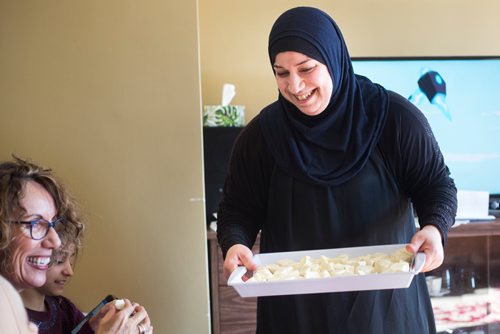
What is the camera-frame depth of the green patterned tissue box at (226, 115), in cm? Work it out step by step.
Edges: (202, 115), (244, 115)
True size parallel to the image plane ≈ 18.8 cm
Size in pixels = 244 - 202 = 42 px
Focal length ≈ 650 px
Distance from the camera = focal length · true size / size in pixels = 650 · 18.8 / 42 = 291.0 cm
